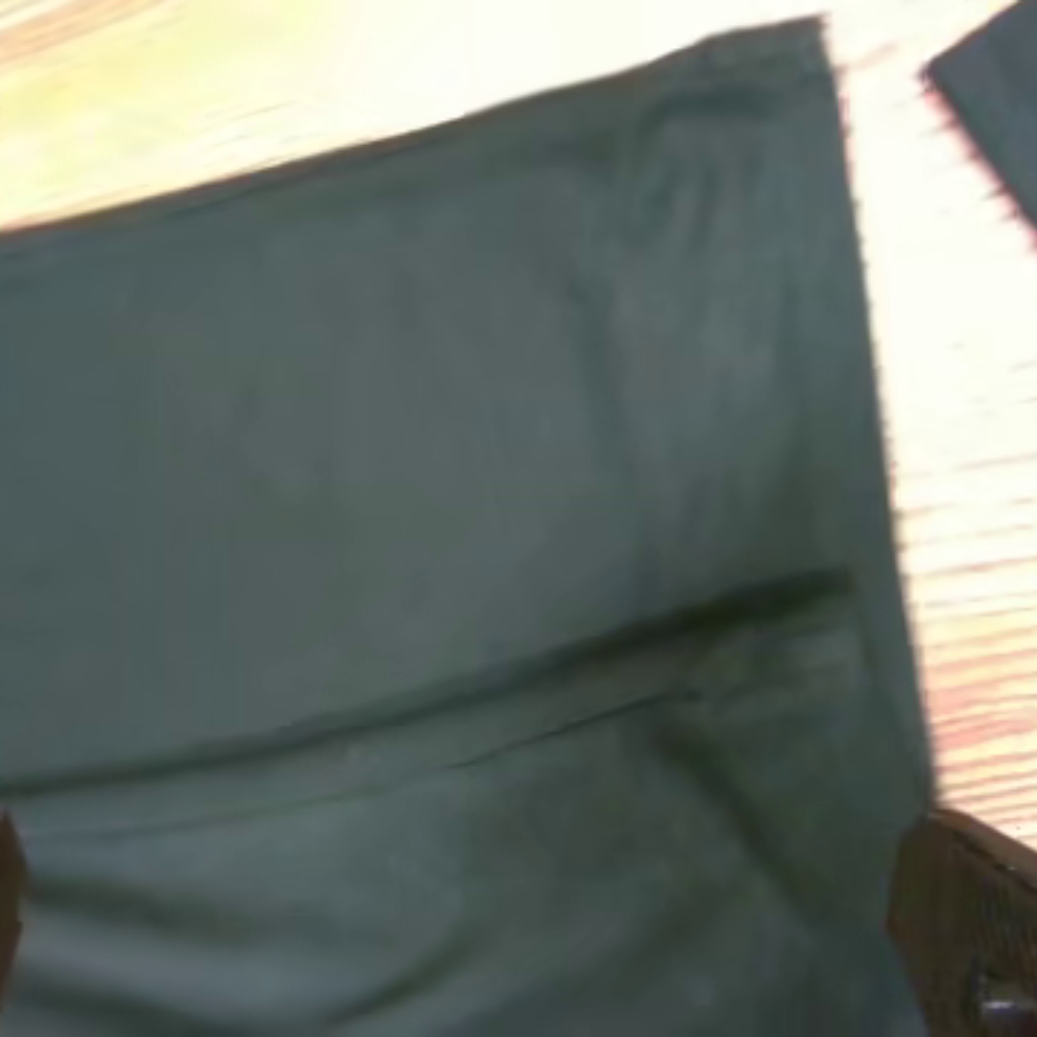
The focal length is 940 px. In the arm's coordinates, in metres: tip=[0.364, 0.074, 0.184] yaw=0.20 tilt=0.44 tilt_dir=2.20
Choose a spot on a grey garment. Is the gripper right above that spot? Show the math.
Grey garment: pixel (275, 519)
Where the gripper would land: (582, 614)
Error right in the picture ≈ -0.100 m
Error up in the picture ≈ 0.027 m
Picture right, in the arm's axes = (cos(yaw), sin(yaw)) = (cos(0.20), sin(0.20)) = (0.980, 0.199)
Picture up, in the arm's axes = (-sin(yaw), cos(yaw)) = (-0.199, 0.980)
Move = error right × picture right + error up × picture up = -0.100 × (0.980, 0.199) + 0.027 × (-0.199, 0.980) = (-0.103, 0.007) m
New position = tip + move = (0.364, 0.074) + (-0.103, 0.007) = (0.261, 0.081) m
Distance to move = √((-0.103)² + 0.007²) = 0.103 m
Lined up (within 0.02 m)? 0.103 ≥ 0.02, so no
